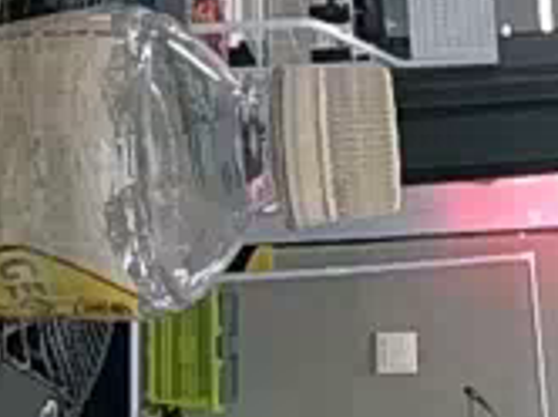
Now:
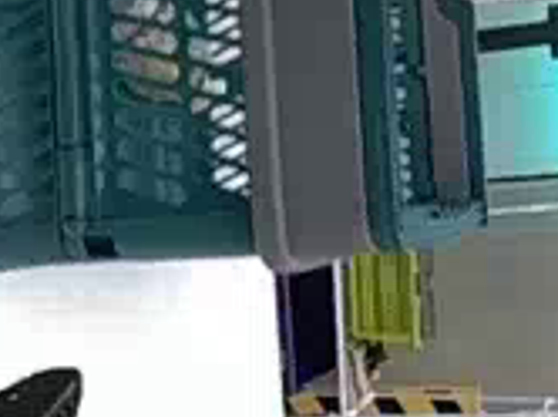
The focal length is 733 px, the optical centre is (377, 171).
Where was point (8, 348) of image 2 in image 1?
out of view
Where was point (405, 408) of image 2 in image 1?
out of view
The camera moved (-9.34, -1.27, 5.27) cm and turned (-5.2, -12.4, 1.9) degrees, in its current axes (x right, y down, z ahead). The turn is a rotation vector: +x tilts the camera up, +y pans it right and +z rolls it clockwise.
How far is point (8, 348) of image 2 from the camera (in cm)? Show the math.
Same point in image 1: out of view, so can't triangulate
Estimated depth ≈ 40.1 cm
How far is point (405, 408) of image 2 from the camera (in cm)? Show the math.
Same point in image 1: out of view, so can't triangulate
Estimated depth ≈ 227.8 cm
